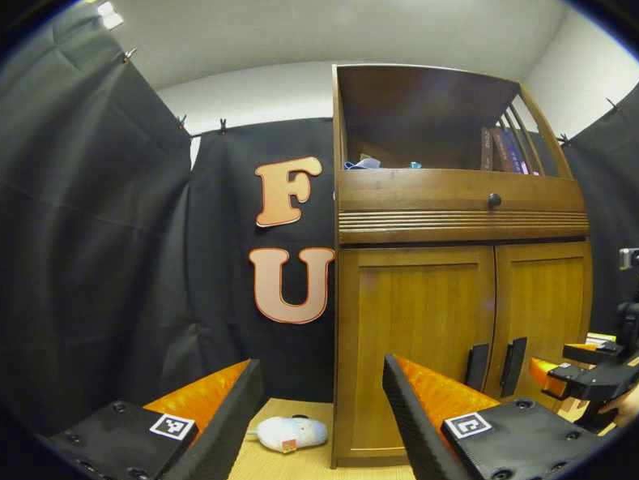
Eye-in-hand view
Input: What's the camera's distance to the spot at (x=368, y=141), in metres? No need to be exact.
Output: 0.88
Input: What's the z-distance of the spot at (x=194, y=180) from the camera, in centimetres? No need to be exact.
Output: 107
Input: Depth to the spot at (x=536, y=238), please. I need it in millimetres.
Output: 367
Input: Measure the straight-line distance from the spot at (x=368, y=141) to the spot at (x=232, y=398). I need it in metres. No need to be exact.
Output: 0.96
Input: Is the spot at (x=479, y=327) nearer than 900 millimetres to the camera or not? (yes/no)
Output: yes
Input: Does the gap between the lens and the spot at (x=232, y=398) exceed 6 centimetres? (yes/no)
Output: yes
